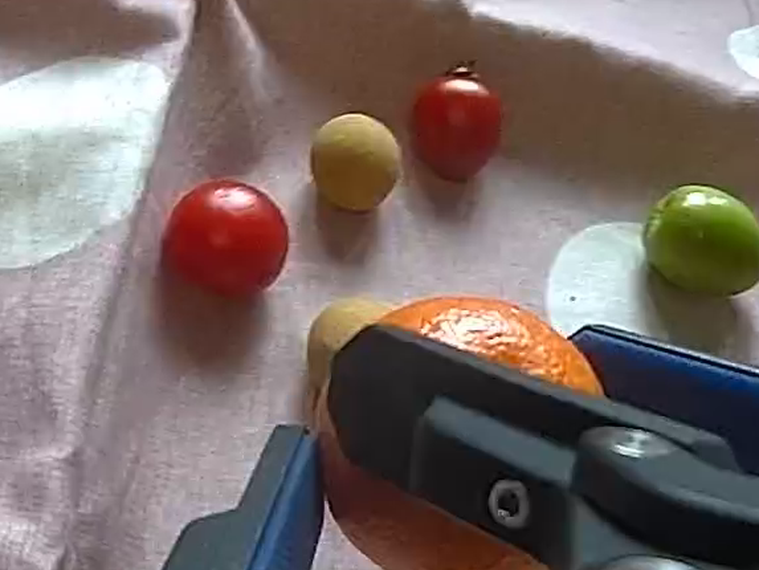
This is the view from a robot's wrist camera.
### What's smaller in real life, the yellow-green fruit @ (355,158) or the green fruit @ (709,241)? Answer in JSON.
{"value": "yellow-green fruit"}

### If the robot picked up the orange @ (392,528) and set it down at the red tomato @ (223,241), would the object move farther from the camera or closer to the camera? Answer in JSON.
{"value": "farther"}

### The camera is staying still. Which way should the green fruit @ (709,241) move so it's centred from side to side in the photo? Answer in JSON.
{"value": "left"}

